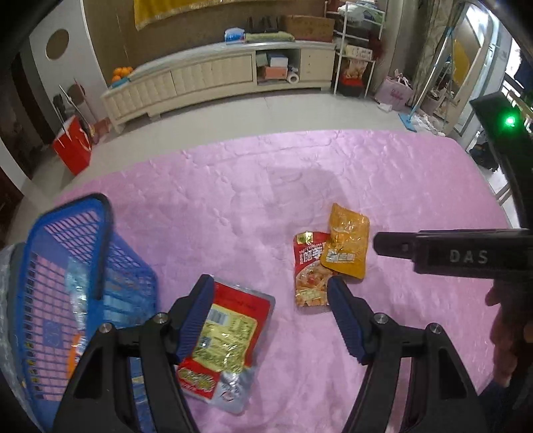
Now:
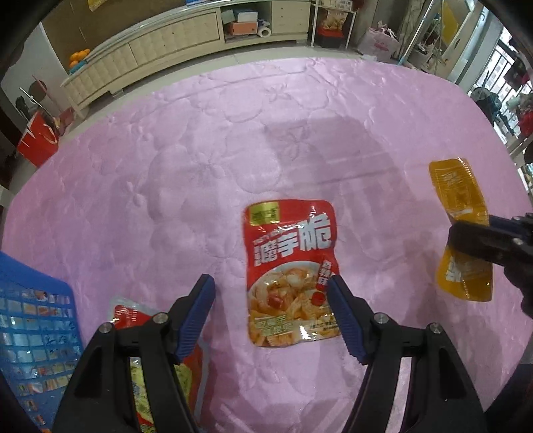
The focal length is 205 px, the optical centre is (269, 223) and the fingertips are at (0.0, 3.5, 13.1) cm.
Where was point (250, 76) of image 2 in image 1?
[293, 144]
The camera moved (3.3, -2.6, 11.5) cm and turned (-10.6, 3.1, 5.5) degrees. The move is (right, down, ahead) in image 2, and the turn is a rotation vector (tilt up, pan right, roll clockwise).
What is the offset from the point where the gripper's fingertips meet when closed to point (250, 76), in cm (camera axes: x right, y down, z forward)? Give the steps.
Match in image 1: (293, 144)
Lens distortion: too large to triangulate
Depth by eye ≈ 19.6 cm
Right of the camera ≈ -2.3 cm
Down from the camera ≈ -17.5 cm
Offset = (right, down, depth) - fingertips = (-2.3, -17.5, 19.6) - (0.0, 3.5, 13.1) = (-2.3, -21.0, 6.5) cm
Between the fingers? no
